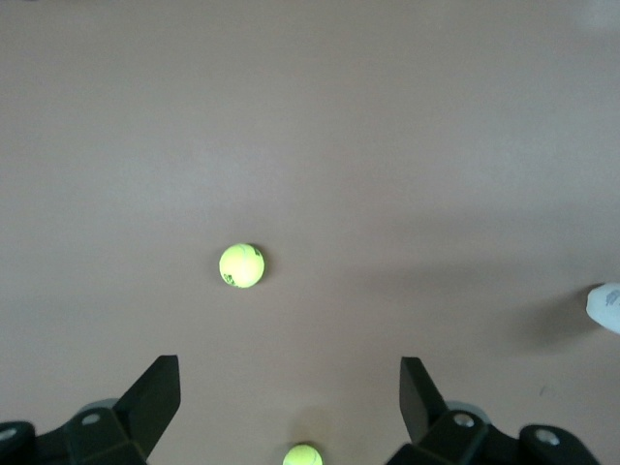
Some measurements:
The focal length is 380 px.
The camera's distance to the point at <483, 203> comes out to 23.6 in.
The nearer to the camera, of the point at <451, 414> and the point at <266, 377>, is the point at <451, 414>.
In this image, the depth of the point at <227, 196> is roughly 23.9 in.
